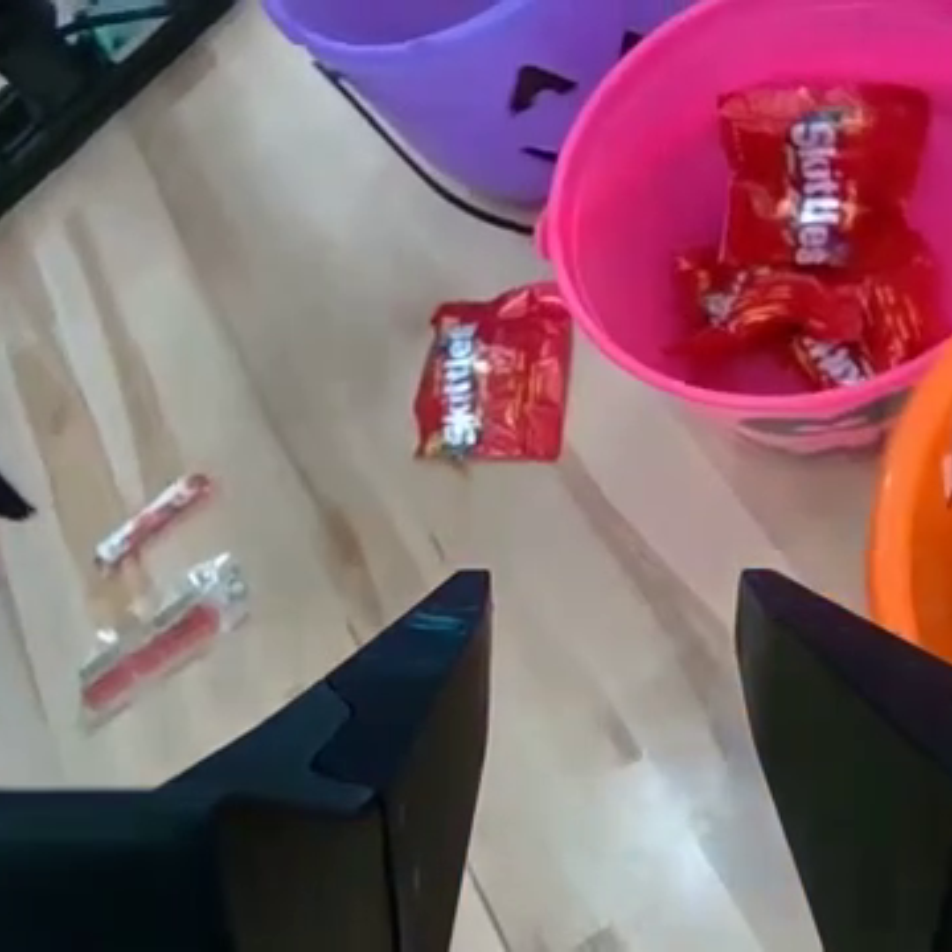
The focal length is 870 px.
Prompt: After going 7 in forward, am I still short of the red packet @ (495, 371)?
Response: Yes

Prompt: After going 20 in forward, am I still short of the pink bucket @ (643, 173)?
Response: No

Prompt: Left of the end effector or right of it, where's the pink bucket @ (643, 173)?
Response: Should be right.

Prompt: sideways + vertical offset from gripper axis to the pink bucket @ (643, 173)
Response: You'd move 0.8 in right and 1.9 in up.

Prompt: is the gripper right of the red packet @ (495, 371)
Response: Yes

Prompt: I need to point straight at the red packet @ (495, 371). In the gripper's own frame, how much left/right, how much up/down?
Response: Go 1.5 in left and 1.5 in down.

